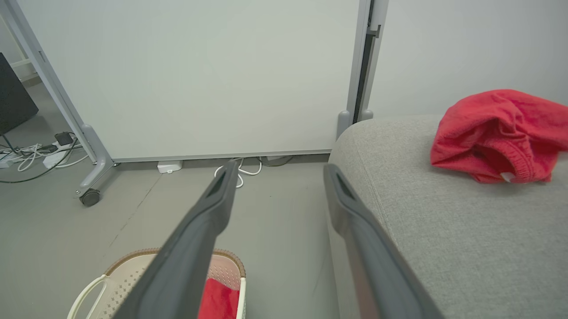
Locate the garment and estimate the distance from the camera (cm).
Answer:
(497, 133), 24.1 cm

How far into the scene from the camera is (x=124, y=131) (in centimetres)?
80.6

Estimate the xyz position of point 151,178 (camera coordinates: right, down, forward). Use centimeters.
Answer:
(-54.0, 9.0, 89.1)

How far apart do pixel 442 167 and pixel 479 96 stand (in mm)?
101

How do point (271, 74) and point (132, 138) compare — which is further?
point (132, 138)

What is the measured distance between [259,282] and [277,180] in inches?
15.11

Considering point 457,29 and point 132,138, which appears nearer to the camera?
point 457,29

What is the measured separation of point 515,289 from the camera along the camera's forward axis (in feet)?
0.576

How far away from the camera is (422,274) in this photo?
0.211 metres

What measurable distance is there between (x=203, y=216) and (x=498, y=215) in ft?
1.041

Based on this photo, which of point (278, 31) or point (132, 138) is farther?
point (132, 138)

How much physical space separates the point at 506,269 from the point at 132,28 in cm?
89.5

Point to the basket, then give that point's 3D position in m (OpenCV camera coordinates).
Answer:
(115, 278), at (-0.339, 0.249, 0.425)

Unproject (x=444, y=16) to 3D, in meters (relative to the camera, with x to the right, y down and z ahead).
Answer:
(0.452, -0.391, 0.574)

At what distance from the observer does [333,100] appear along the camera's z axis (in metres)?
0.732

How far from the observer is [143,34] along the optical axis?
611mm

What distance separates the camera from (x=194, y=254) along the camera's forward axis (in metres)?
0.064

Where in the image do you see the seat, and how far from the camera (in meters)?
(444, 230), 0.233 meters

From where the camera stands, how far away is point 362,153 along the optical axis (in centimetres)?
39.1

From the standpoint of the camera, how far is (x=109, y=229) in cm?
69.2
